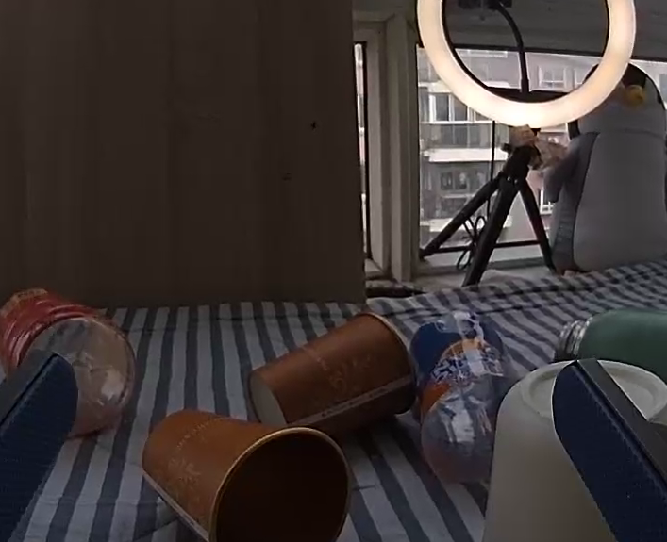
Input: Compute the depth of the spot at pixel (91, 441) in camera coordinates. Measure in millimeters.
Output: 333 millimeters.
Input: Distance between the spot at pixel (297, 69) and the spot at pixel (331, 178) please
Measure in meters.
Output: 0.126 meters.
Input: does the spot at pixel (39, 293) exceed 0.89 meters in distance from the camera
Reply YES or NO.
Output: NO.
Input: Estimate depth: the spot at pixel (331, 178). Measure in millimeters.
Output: 626 millimeters.
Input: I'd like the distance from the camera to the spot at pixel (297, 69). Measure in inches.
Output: 23.9 inches.
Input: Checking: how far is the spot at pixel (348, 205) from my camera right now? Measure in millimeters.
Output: 633 millimeters.
